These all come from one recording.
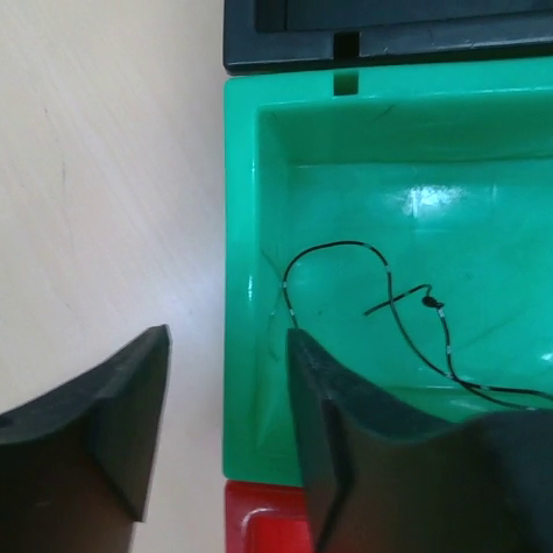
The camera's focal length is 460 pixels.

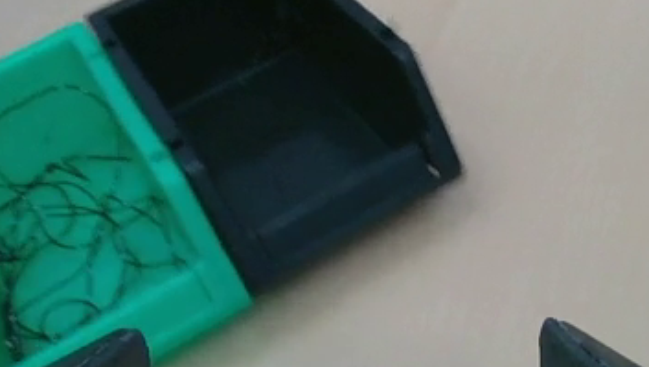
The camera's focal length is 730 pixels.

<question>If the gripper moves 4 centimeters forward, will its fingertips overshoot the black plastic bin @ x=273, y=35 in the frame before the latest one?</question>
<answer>no</answer>
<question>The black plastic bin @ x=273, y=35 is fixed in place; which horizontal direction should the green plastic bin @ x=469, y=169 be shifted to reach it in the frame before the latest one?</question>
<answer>left</answer>
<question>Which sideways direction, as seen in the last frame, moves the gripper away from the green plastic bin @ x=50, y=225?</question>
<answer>right</answer>
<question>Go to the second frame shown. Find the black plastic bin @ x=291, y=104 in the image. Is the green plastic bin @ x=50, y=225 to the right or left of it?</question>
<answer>left</answer>
